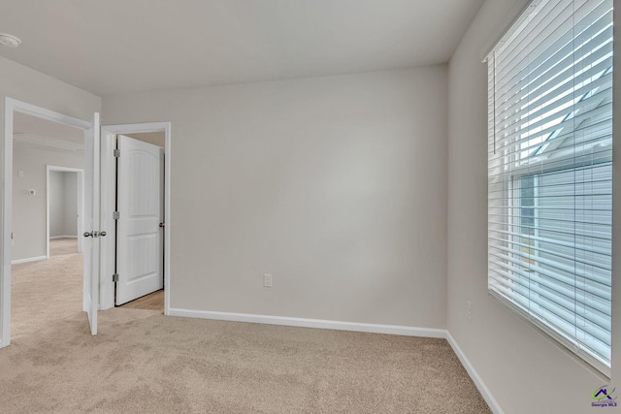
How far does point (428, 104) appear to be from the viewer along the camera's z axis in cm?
267

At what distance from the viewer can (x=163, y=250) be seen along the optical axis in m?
4.18

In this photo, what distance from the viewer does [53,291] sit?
4.06 m

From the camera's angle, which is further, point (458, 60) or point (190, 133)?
point (190, 133)

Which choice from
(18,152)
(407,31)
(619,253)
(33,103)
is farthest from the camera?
(18,152)

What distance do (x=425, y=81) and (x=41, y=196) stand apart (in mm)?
7703

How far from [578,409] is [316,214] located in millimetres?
2133

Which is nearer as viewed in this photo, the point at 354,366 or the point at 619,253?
the point at 619,253

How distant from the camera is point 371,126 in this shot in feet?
9.13

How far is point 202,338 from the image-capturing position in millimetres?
2631

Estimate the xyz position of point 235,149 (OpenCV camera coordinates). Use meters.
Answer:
(-0.75, -0.57, 3.07)

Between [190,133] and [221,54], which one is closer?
[221,54]

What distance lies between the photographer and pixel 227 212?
3.09 meters

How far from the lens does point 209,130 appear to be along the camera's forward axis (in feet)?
10.3

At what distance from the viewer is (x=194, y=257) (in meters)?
3.16

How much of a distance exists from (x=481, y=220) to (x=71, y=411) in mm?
2607

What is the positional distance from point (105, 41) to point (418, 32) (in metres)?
2.27

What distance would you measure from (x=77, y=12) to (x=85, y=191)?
1762 mm

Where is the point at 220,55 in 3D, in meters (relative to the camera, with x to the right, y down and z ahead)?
(-0.73, -1.23, 2.49)

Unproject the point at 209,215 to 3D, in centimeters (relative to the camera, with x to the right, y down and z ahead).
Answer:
(-104, 9, 313)

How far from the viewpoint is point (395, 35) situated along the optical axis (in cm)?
220

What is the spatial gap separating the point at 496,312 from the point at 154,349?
2.44 meters

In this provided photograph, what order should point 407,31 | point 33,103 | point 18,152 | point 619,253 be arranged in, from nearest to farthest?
point 619,253
point 407,31
point 33,103
point 18,152
